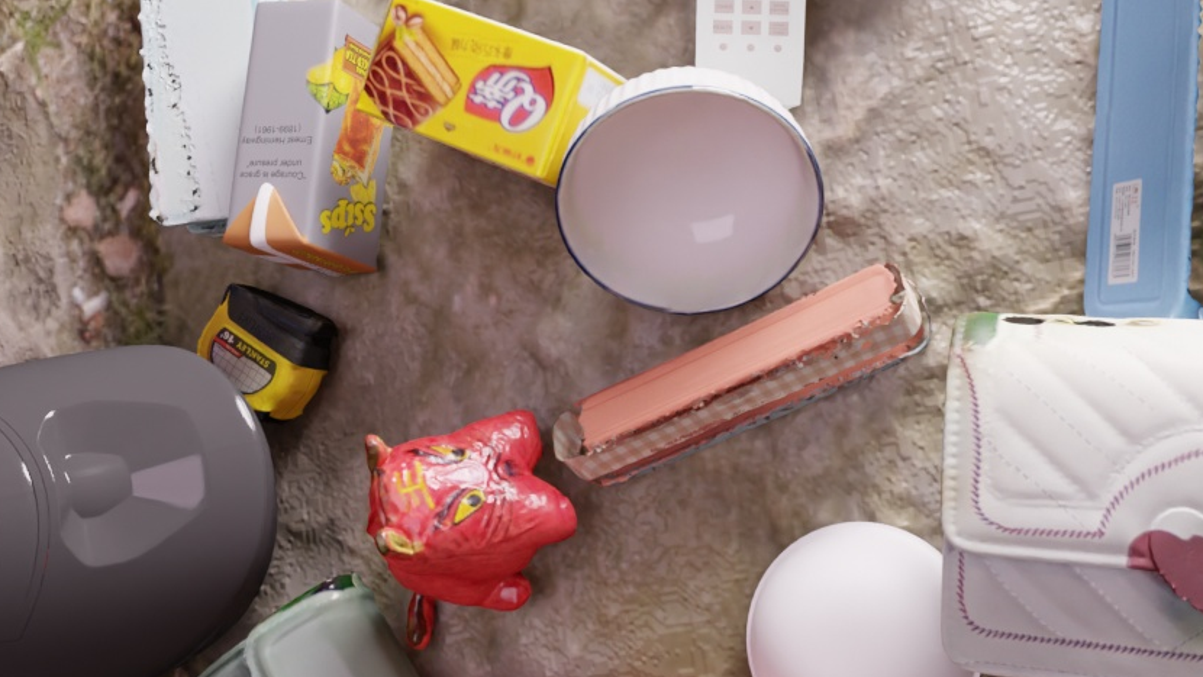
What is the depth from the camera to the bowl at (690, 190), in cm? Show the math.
Opposite edges: (554, 192), (824, 192)
True span across the line of sight ≈ 12.2 cm
Span in the image = 824 - 554 = 270 px
Focal length ≈ 1330 px
Distance from the camera = focal length · true span / span in the image = 1330 · 12.2 / 270 = 60.1 cm
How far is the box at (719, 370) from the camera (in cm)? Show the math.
Opposite edges: (563, 461), (920, 298)
True span across the line of sight ≈ 18.4 cm
Span in the image = √((920 - 563)² + (461 - 298)²) = 392 px
Distance from the camera = focal length · true span / span in the image = 1330 · 18.4 / 392 = 62.4 cm
